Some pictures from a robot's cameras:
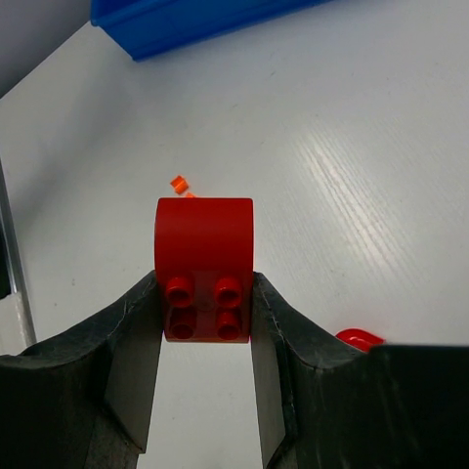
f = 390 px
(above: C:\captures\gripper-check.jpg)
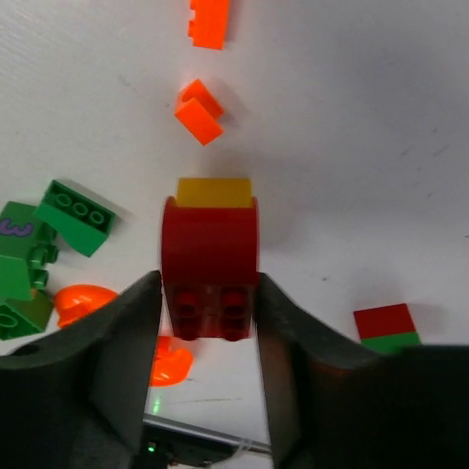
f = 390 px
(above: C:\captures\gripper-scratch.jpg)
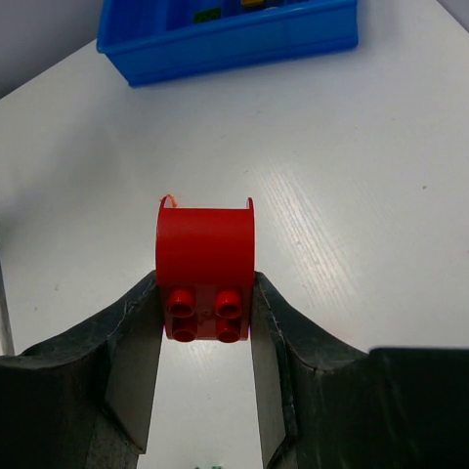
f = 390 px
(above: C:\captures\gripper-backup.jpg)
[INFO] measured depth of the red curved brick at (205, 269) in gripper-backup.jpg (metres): 0.123
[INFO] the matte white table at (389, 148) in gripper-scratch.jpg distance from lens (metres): 0.154
